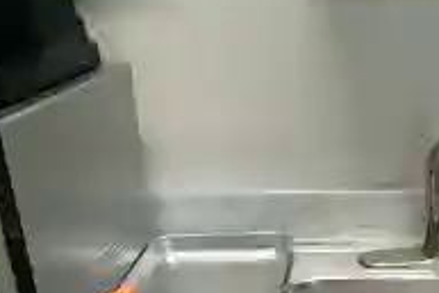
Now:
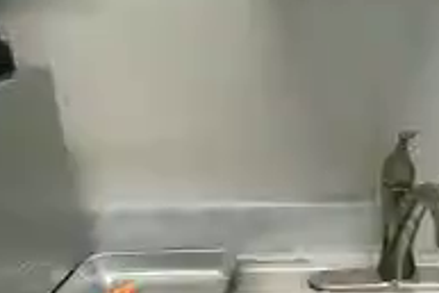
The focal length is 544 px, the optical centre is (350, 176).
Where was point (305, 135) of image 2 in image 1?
[354, 127]
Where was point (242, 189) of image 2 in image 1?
[294, 177]
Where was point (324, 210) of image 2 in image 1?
[369, 195]
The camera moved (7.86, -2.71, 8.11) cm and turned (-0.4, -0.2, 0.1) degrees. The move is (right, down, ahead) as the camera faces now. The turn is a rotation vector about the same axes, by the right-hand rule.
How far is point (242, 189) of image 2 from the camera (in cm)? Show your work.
Match in image 1: (294, 177)
Lens distortion: small
Corrected for the turn = (294, 177) rotated by (0.4, 0.2, -0.1) degrees = (296, 173)
Parallax in x = 296 - 242 = 54 px
Pixels from centre = 296 - 350 = -54 px
Depth = (focal length * move right - pixels from centre * move ahead) / parallax = (544 * 7.86 - (-54) * 8.11) / 54 = (4275.84 - (-437.94)) / 54 = 4713.78 / 54 = 87.3 cm
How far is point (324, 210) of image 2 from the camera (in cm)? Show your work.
Match in image 1: (369, 195)
Lens distortion: small
Corrected for the turn = (369, 195) rotated by (0.4, 0.2, -0.1) degrees = (371, 191)
Parallax in x = 371 - 324 = 47 px
Pixels from centre = 371 - 350 = 21 px
Depth = (focal length * move right - pixels from centre * move ahead) / parallax = (544 * 7.86 - 21 * 8.11) / 47 = (4275.84 - 170.31) / 47 = 4105.53 / 47 = 87.4 cm
